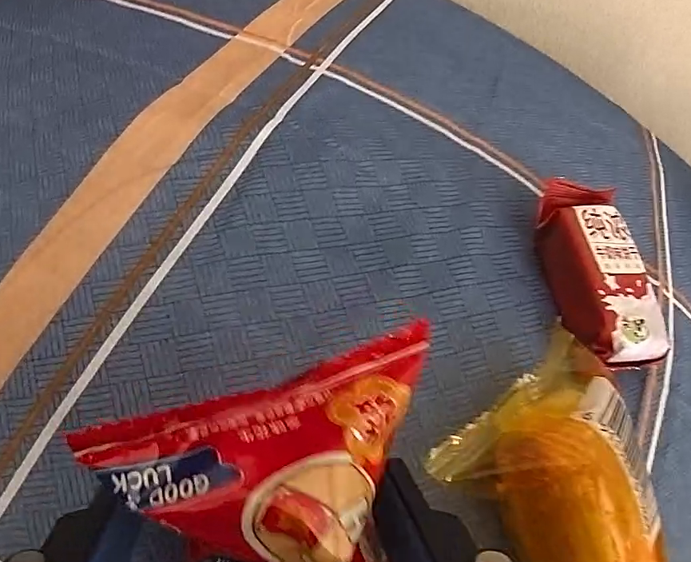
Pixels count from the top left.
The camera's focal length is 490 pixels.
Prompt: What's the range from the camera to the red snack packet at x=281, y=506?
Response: around 3.0 inches

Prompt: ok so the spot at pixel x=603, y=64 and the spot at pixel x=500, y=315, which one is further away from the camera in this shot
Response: the spot at pixel x=603, y=64

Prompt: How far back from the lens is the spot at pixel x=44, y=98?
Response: around 6.5 inches

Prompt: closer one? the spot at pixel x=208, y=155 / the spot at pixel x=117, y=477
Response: the spot at pixel x=117, y=477

